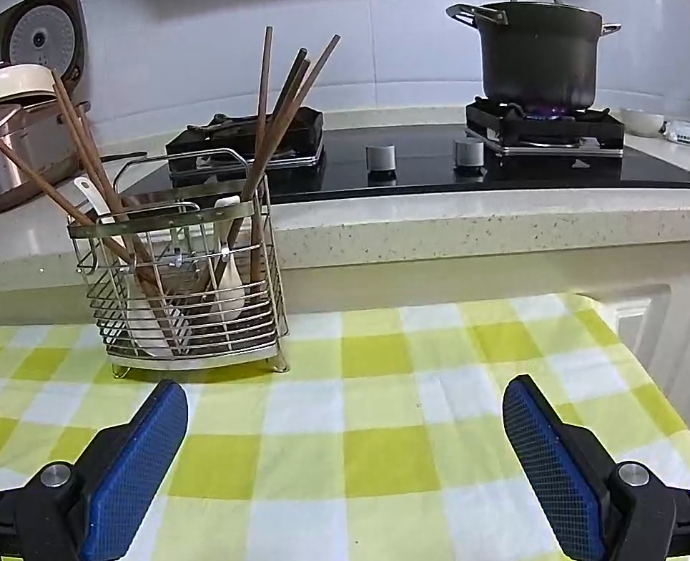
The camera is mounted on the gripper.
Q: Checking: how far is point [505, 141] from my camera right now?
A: The camera is 565 mm from point [505, 141].
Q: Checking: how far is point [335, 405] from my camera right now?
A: The camera is 318 mm from point [335, 405].
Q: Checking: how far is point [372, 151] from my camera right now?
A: The camera is 464 mm from point [372, 151].
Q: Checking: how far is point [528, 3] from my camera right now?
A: The camera is 482 mm from point [528, 3].
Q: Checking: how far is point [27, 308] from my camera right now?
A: The camera is 432 mm from point [27, 308].
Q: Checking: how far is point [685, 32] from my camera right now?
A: The camera is 768 mm from point [685, 32].
